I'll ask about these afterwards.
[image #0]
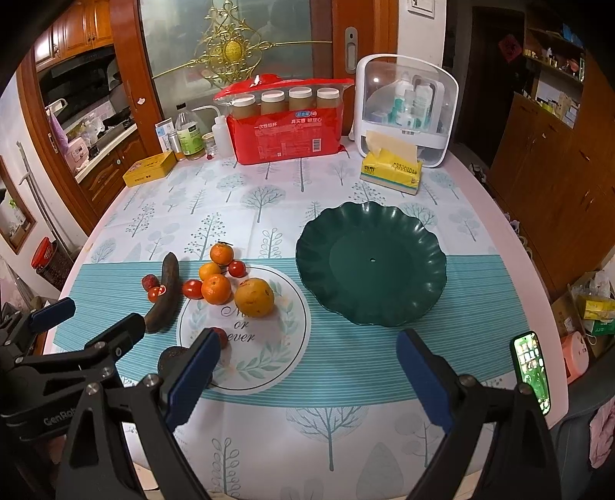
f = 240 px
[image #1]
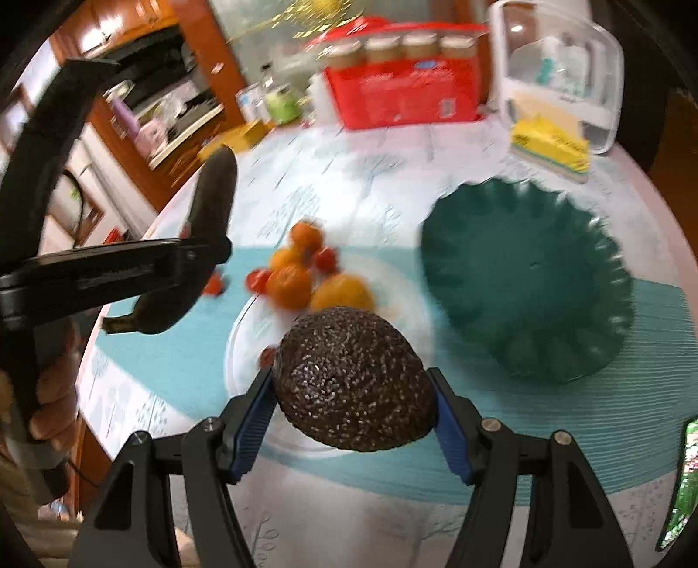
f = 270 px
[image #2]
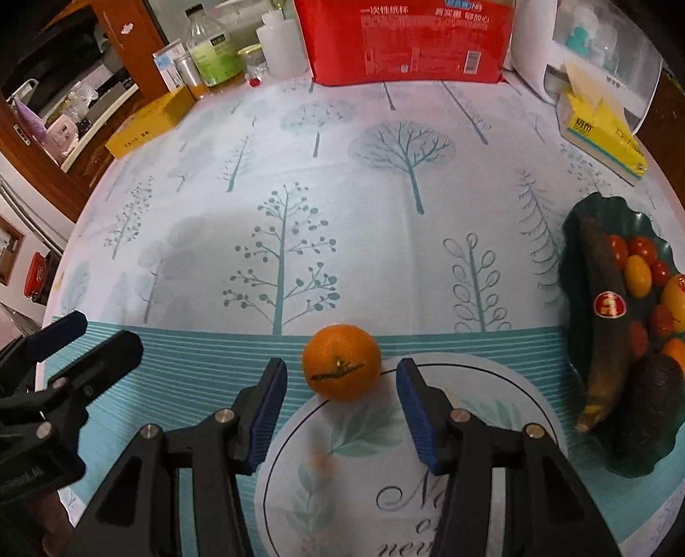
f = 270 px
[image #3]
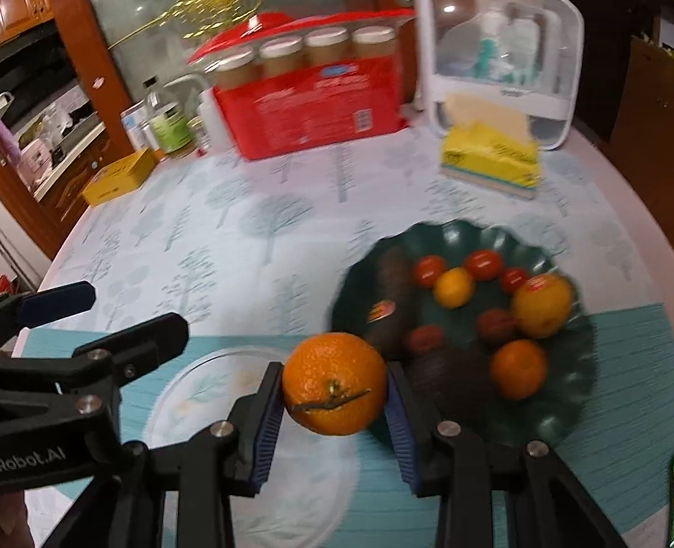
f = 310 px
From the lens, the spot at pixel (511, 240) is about 27 centimeters away.
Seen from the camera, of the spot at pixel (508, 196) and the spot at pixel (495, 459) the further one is the spot at pixel (508, 196).
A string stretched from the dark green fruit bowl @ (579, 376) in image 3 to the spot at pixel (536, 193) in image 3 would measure 26 centimeters.
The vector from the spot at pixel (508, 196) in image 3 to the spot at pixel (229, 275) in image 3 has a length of 36 centimeters.
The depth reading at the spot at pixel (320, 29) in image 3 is 33 centimeters.
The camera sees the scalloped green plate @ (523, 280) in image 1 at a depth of 21 centimeters.
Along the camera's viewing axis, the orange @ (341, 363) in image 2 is 12 centimeters out.
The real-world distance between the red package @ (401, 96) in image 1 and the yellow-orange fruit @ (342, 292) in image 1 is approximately 41 centimeters.
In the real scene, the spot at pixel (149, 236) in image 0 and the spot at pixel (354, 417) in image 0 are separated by 51 centimeters, point to point.
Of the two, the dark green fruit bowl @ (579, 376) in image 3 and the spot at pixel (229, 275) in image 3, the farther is the spot at pixel (229, 275) in image 3.
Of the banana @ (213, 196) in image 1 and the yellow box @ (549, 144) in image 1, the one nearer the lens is the banana.
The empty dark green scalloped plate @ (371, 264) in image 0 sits 36 centimeters from the camera.
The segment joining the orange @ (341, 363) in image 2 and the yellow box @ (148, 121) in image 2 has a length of 49 centimeters.
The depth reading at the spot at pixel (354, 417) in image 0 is 23 centimeters.
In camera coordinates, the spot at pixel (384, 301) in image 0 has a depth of 32 centimeters.
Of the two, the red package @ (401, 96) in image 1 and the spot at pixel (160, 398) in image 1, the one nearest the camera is the spot at pixel (160, 398) in image 1.
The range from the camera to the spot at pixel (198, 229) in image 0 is 43 centimeters.
